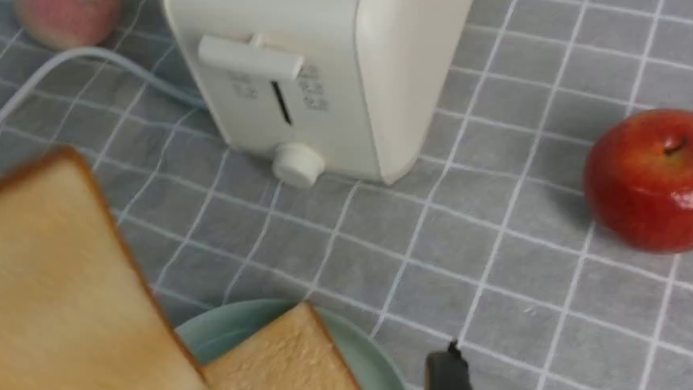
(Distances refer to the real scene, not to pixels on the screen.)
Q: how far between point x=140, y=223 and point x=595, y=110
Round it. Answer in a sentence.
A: Measured point to point, point x=140, y=223 and point x=595, y=110 are 32 cm apart.
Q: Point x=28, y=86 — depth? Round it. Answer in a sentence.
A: Looking through the camera, point x=28, y=86 is about 57 cm away.
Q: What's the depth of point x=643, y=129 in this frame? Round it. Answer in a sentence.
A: The camera sees point x=643, y=129 at a depth of 39 cm.
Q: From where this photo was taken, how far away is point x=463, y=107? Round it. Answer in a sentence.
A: In this image, the depth of point x=463, y=107 is roughly 51 cm.
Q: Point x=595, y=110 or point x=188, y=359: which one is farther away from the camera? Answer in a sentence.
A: Between point x=595, y=110 and point x=188, y=359, the greater distance from the camera belongs to point x=595, y=110.
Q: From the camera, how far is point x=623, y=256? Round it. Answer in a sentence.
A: Measured from the camera, point x=623, y=256 is 43 cm away.
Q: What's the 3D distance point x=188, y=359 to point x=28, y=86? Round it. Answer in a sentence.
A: As the crow flies, point x=188, y=359 to point x=28, y=86 is 36 cm.
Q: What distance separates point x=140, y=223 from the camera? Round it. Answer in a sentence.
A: The estimated depth of point x=140, y=223 from the camera is 50 cm.
